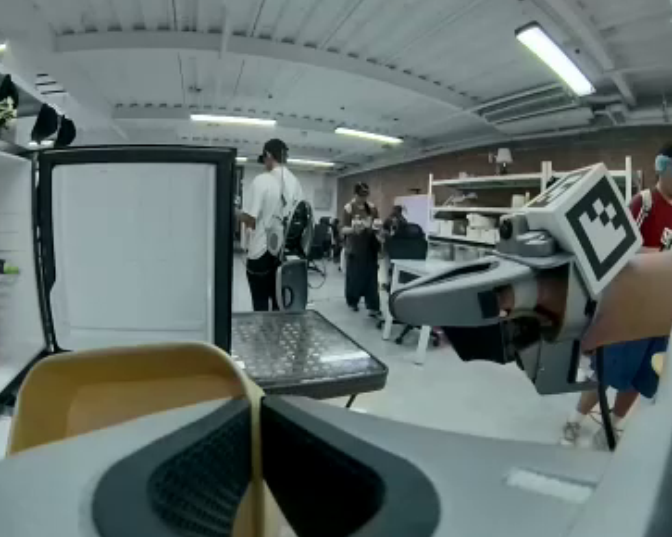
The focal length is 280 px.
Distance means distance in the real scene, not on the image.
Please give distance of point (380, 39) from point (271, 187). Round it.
7ft

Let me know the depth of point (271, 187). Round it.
6ft

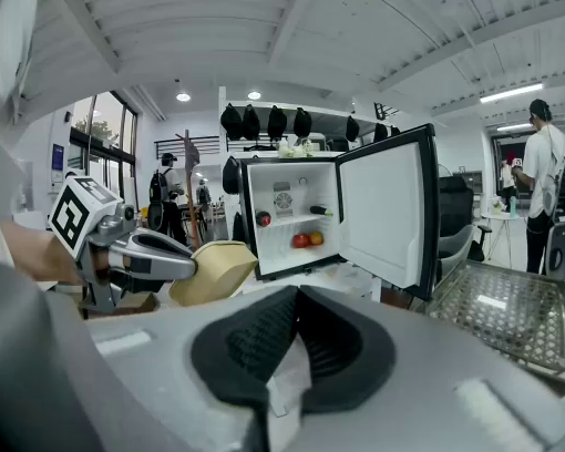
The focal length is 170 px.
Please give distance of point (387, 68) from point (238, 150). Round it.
9ft

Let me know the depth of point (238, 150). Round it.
4ft

